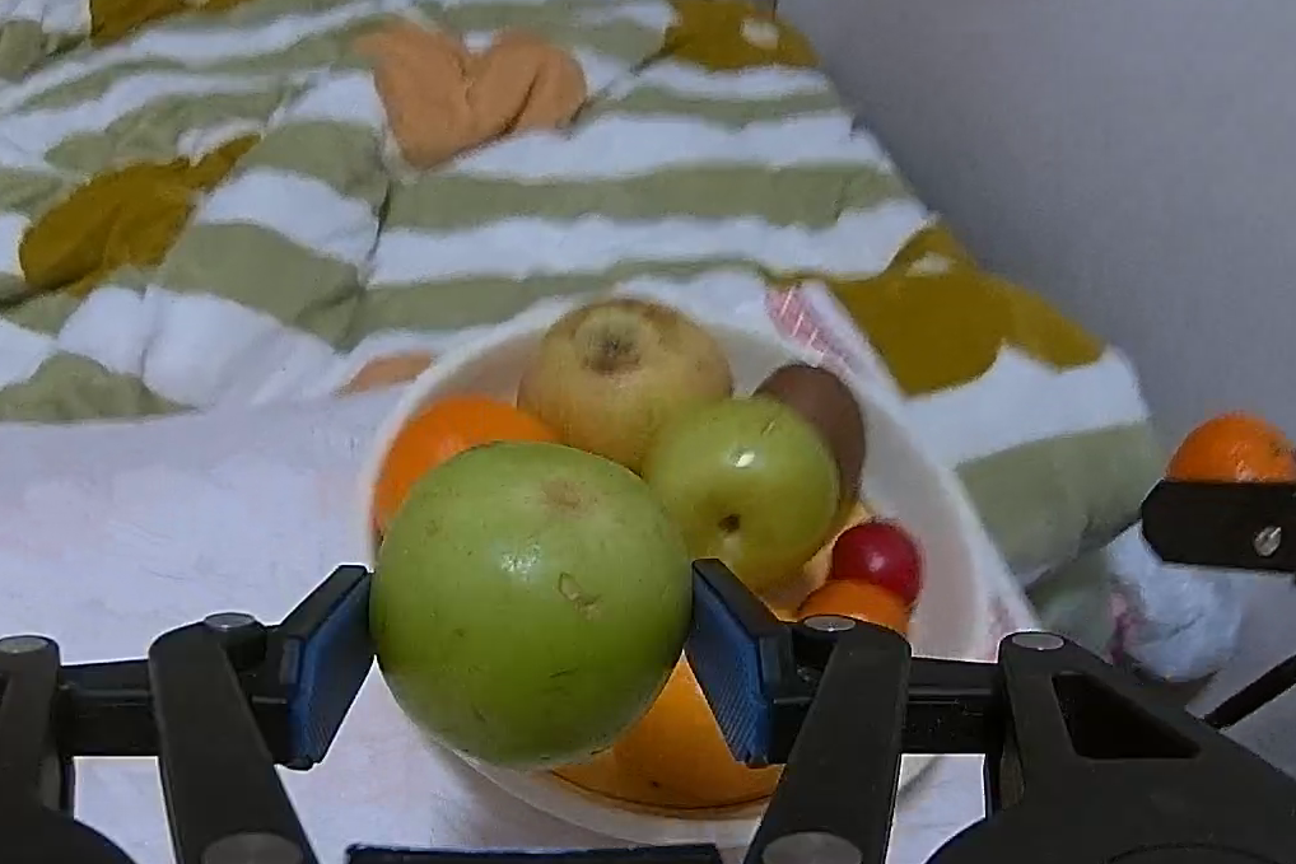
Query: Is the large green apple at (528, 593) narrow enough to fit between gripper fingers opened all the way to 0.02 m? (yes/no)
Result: no
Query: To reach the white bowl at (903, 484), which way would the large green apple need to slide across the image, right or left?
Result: right
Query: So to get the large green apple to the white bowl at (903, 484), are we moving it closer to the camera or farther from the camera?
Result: farther
